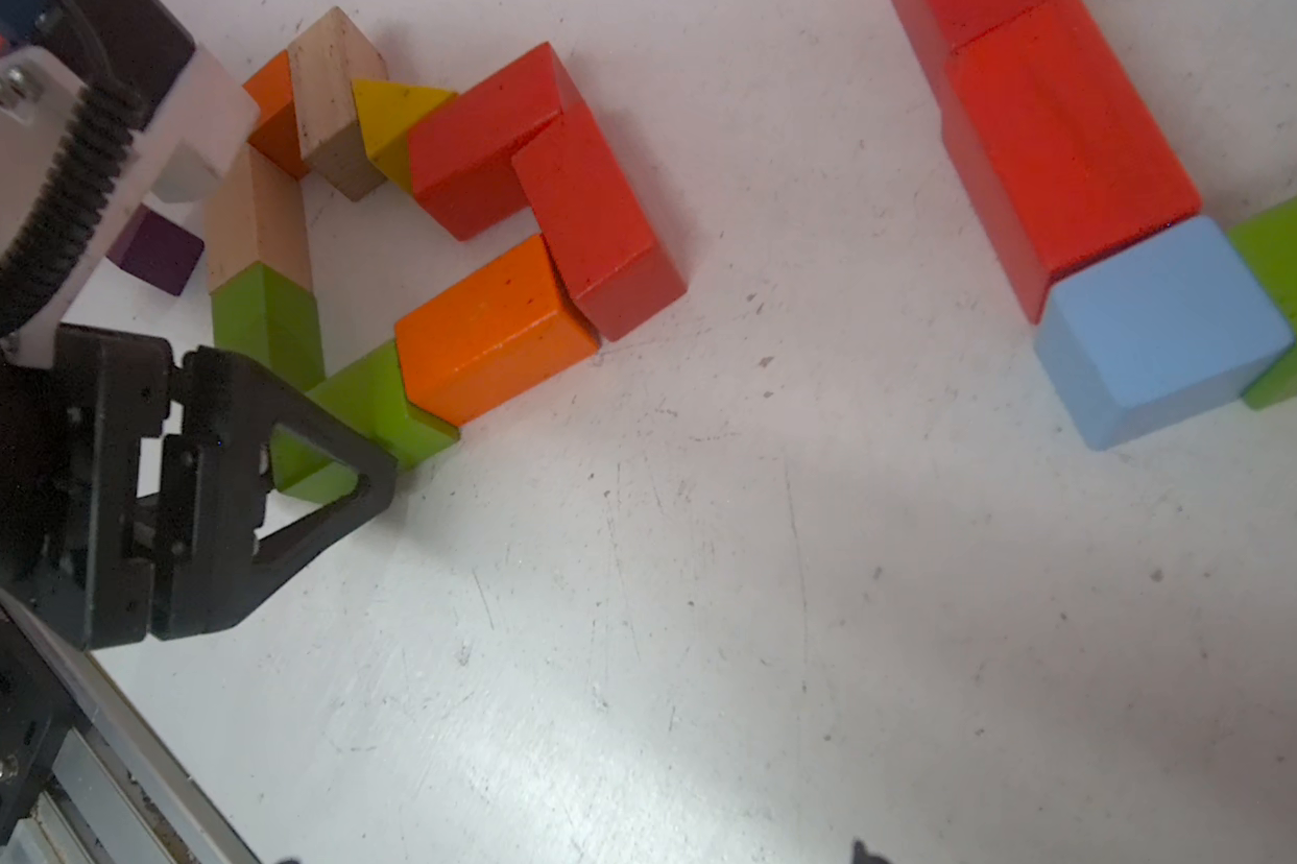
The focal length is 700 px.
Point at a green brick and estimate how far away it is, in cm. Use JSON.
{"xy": [266, 309], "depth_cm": 27.6}
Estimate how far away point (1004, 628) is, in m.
0.170
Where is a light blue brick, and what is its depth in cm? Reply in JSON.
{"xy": [1163, 331], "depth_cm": 14.2}
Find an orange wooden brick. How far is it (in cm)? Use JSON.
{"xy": [496, 335], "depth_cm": 22.2}
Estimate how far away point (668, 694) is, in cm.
20.2
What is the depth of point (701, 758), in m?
0.194
